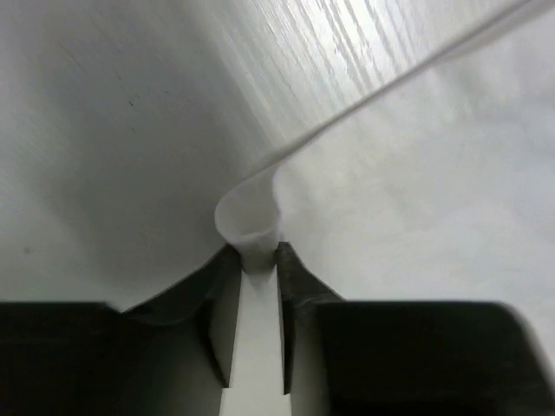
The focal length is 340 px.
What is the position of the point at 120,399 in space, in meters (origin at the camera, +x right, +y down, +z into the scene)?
(-0.027, 0.034, 0.061)

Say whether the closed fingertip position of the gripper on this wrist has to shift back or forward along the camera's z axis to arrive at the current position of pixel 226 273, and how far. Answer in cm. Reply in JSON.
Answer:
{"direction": "back", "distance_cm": 2.1}

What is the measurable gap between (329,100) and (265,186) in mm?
41

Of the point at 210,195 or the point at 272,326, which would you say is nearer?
the point at 210,195

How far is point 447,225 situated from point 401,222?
0.95 inches

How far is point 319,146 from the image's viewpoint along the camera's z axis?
5.24 inches

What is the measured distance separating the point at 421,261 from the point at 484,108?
79 mm

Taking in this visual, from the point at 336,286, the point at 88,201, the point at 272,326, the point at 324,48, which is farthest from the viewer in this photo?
the point at 272,326

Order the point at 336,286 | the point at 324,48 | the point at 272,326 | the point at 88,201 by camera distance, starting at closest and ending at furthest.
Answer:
the point at 336,286 → the point at 324,48 → the point at 88,201 → the point at 272,326

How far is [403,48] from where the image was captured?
0.384 feet

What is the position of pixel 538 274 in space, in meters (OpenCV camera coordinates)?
(0.151, 0.036, 0.190)

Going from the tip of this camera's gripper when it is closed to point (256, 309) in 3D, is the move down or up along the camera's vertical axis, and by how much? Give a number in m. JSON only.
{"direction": "down", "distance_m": 0.035}

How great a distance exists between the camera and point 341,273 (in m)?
0.173

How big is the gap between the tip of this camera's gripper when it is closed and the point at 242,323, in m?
0.056

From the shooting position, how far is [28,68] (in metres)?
0.108

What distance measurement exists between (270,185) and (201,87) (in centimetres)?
4.5

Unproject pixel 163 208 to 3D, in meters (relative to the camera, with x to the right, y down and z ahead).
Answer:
(-0.045, -0.001, 0.142)

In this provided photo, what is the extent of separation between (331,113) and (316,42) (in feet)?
0.084

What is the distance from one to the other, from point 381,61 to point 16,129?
131 millimetres

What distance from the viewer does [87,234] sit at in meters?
0.145

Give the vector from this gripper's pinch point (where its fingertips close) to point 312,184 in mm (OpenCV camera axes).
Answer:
(22, -28, -9)

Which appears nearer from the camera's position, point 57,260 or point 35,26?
point 35,26

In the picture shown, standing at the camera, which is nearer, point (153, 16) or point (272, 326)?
point (153, 16)

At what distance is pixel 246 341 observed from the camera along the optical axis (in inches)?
7.61

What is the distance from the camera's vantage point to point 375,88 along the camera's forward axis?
4.87 inches

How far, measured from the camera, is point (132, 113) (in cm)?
12.0

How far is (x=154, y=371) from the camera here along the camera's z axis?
0.229 ft
